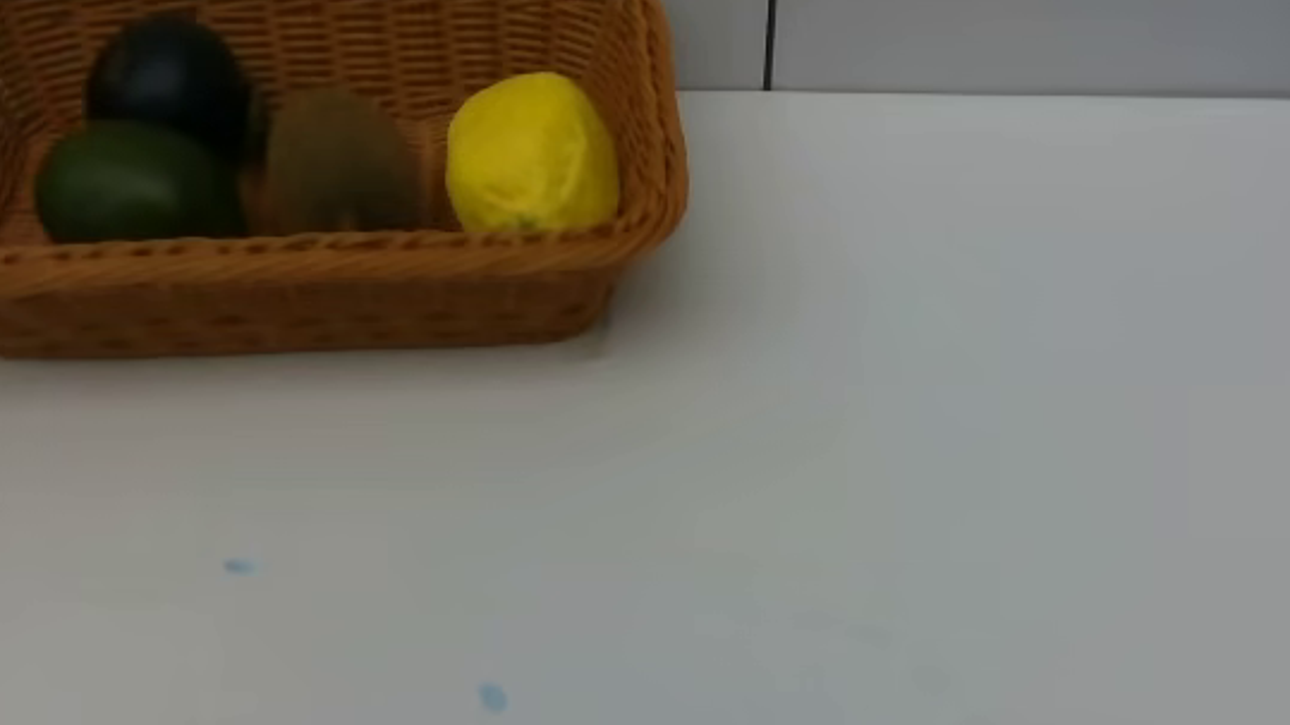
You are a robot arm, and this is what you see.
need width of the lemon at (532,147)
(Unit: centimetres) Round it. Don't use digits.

Five centimetres

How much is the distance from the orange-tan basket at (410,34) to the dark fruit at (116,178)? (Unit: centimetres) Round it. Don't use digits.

Thirteen centimetres

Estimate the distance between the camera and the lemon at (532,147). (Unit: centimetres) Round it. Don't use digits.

Forty-six centimetres

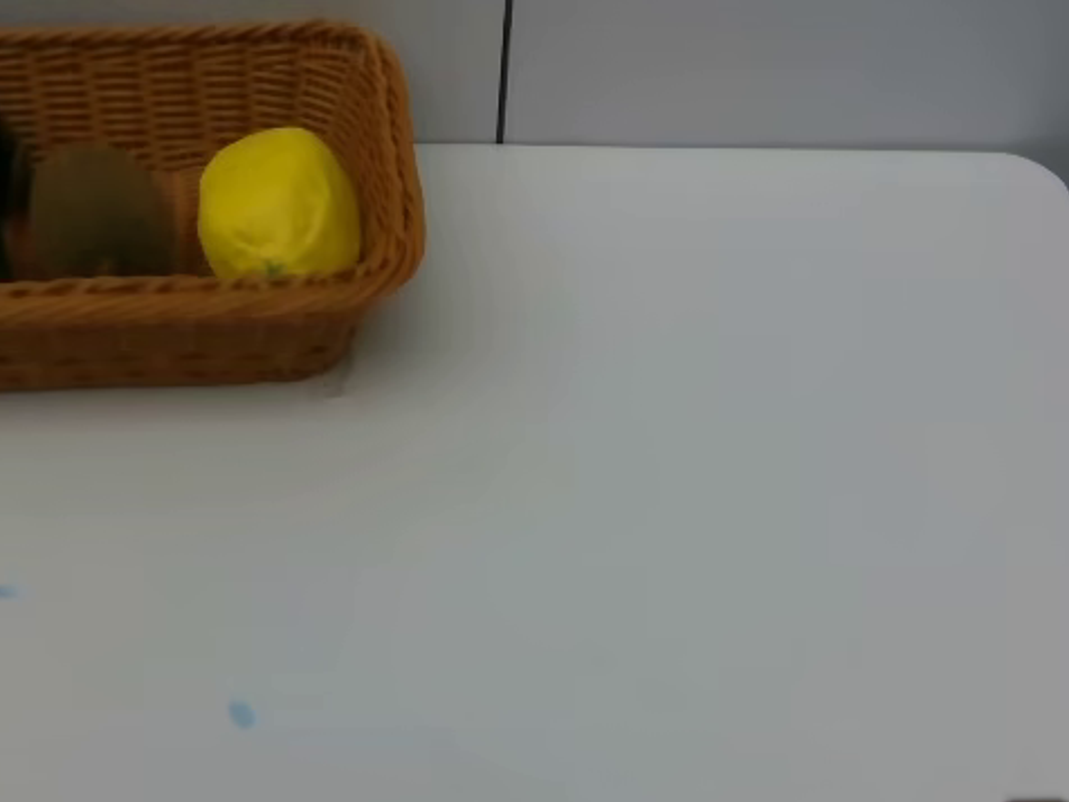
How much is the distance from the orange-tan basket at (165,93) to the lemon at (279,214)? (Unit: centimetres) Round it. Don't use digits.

Twelve centimetres

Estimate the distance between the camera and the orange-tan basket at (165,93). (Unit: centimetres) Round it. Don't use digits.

Fifty-five centimetres

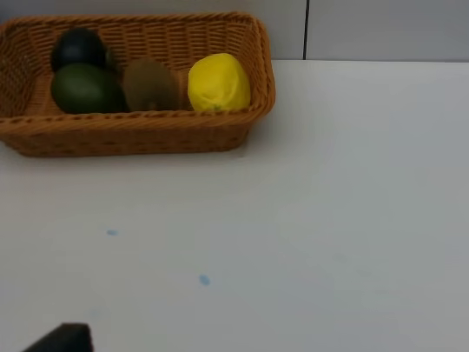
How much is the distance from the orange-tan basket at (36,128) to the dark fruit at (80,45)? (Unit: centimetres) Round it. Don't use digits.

Twelve centimetres

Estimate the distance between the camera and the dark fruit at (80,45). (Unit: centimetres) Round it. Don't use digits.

Fifty centimetres

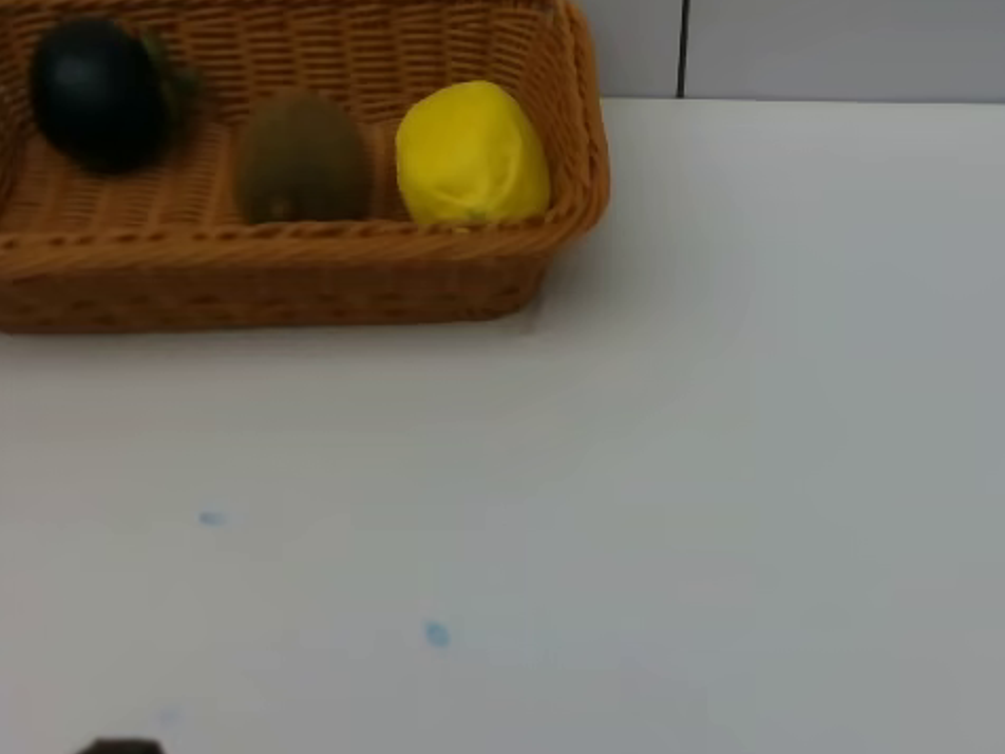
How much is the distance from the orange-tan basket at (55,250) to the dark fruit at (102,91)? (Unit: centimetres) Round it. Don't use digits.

Eleven centimetres

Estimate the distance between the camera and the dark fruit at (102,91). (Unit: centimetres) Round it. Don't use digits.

Forty-nine centimetres

